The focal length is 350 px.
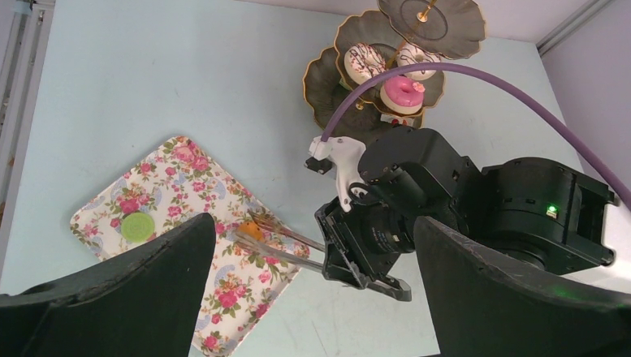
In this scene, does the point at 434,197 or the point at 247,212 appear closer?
the point at 434,197

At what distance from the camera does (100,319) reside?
0.237 feet

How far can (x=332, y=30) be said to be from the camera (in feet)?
2.484

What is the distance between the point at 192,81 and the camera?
62.6 cm

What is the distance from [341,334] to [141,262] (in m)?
0.504

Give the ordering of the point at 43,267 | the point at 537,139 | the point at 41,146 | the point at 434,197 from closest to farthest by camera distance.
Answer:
the point at 434,197 < the point at 43,267 < the point at 41,146 < the point at 537,139

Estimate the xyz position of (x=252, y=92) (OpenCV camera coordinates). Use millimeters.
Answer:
(-116, -160, 650)

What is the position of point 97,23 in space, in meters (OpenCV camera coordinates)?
(-0.386, -0.274, 0.617)

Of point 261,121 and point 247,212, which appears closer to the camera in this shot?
point 247,212

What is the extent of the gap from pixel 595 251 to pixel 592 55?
856 mm

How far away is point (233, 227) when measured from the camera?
1.802 ft

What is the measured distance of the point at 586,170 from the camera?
2.700 feet

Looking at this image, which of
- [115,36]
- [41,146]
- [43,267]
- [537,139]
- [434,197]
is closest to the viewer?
[434,197]

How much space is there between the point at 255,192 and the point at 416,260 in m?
0.305

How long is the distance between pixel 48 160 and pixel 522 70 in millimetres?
1022

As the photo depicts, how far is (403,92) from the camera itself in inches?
21.23

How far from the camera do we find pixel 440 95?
0.583 metres

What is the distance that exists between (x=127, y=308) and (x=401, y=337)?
561 mm

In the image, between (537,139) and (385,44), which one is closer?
(385,44)

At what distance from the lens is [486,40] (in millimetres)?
885

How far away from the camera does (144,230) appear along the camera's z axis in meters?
0.511

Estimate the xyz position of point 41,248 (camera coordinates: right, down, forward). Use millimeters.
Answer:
(-377, 97, 475)

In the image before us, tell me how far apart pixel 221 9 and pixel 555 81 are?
865mm
